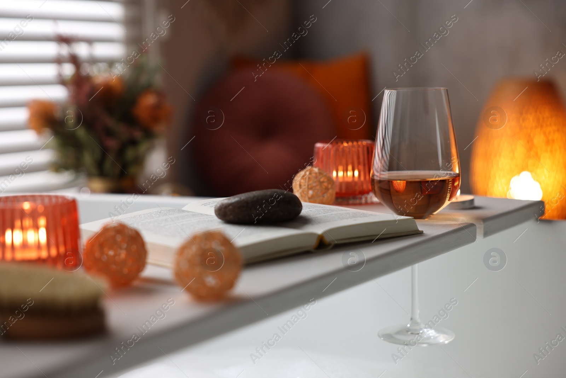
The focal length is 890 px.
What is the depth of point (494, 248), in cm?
119.3
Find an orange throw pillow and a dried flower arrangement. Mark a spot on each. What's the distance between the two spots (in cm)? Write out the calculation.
Orange throw pillow: pixel (331, 88), depth ≈ 209.4 cm
Dried flower arrangement: pixel (103, 122), depth ≈ 166.1 cm
Gap in the image plane ≈ 46.4 cm
Depth gap = 209.4 - 166.1 = 43.3 cm
Total distance = √(gap in the image plane² + depth gap²) = √(46.4² + 43.3²) = 63.5 cm
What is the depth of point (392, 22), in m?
2.209
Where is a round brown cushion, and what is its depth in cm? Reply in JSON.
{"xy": [257, 131], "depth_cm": 200.6}
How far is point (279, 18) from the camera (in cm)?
233.6
